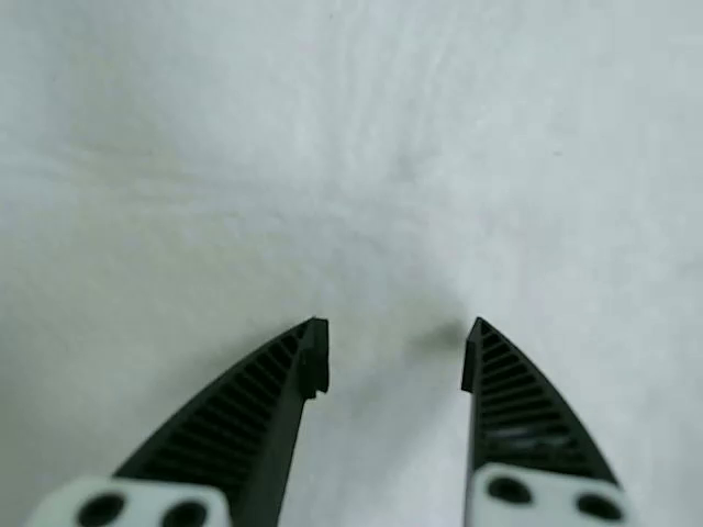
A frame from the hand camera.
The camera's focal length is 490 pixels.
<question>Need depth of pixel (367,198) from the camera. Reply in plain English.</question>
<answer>Approximately 130 millimetres.</answer>
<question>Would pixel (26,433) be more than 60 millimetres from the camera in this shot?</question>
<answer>Yes</answer>
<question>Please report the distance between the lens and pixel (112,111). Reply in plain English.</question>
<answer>134 millimetres or so.</answer>
